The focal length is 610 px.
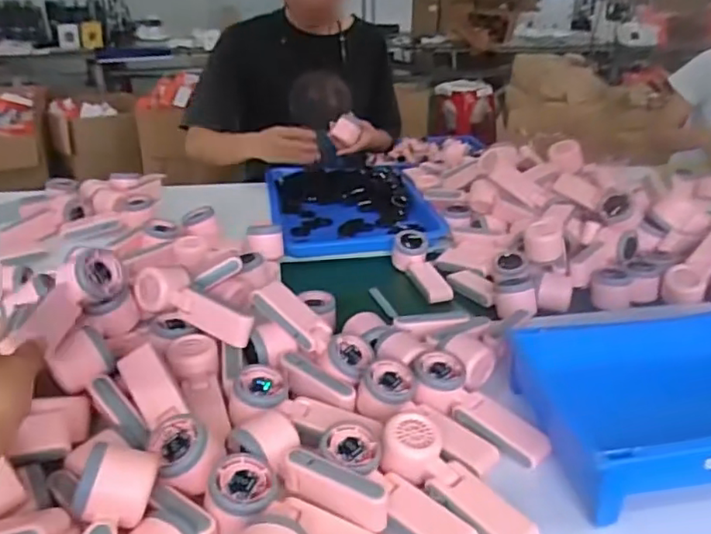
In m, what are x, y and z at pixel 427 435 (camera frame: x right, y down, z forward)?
(0.071, 0.164, 0.597)

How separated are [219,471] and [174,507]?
0.048 metres

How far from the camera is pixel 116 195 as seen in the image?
1107mm

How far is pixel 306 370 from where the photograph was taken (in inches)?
27.13

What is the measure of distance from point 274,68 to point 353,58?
0.208 meters

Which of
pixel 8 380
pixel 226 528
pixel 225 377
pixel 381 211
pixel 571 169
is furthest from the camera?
pixel 381 211

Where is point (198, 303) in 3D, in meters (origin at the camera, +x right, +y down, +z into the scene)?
(-0.189, 0.044, 0.732)

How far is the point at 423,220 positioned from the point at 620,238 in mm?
362

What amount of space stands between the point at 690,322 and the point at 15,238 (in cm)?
99.2

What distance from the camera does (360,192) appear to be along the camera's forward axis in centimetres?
131.5

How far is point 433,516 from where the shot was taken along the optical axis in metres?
0.542

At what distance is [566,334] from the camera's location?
787mm

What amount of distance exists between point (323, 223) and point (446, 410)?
0.600 meters

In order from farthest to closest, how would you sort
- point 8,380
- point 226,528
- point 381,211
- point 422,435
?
1. point 381,211
2. point 422,435
3. point 226,528
4. point 8,380

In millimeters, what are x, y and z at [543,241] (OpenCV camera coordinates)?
(293, -39, 947)

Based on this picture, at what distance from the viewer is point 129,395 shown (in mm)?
599

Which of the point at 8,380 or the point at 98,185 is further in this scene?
the point at 98,185

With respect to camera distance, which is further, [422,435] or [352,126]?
[352,126]

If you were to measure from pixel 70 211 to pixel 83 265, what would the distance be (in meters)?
0.467

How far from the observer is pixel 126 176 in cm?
117.8

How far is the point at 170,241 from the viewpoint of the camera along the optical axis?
3.170ft

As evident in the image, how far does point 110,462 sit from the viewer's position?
47.9 centimetres

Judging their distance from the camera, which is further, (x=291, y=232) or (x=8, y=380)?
(x=291, y=232)
